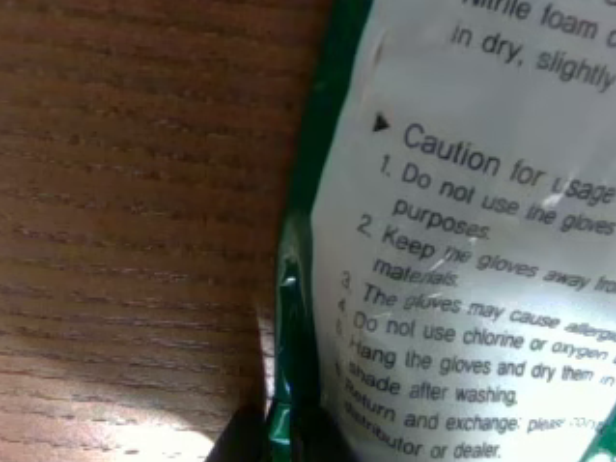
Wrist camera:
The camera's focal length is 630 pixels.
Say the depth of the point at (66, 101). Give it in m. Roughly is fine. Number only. 0.07
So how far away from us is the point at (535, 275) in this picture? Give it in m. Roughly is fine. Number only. 0.08
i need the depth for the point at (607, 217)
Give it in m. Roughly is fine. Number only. 0.08
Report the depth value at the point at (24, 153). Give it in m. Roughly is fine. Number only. 0.07
